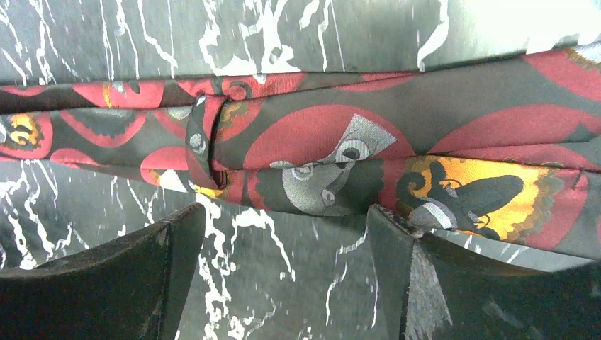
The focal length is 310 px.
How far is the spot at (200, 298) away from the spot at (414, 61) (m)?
0.21 m.
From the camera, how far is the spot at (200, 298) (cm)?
23 cm.
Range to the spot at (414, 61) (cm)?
12 cm.
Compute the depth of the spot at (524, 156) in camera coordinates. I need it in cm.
12 cm.
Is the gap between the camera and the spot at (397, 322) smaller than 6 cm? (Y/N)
N.
